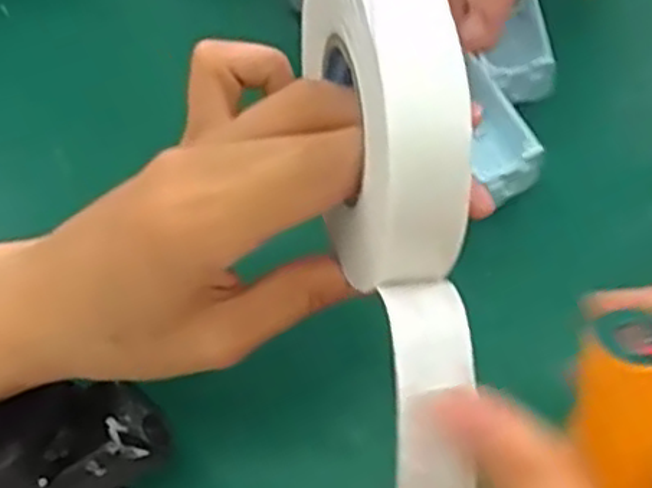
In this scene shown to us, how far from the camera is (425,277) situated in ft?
0.679

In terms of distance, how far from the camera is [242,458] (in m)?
0.317

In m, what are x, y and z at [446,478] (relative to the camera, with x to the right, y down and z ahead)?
(0.029, 0.056, 0.191)

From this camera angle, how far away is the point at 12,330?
0.832 ft

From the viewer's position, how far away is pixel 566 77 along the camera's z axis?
337mm

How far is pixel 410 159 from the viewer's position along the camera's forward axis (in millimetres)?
182

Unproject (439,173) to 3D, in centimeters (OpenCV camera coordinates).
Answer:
(2.6, -1.5, 18.4)

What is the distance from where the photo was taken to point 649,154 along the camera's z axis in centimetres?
32.4

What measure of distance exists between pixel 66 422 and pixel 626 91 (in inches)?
9.56

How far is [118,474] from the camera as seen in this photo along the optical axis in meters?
0.279

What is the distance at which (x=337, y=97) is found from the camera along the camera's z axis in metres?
0.228

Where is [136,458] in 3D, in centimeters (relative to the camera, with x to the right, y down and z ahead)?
(-5.9, 6.9, 27.6)

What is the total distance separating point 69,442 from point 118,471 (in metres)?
0.017

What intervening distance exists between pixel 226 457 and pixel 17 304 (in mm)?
101

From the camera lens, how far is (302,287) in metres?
0.240

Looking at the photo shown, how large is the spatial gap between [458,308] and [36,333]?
120 mm
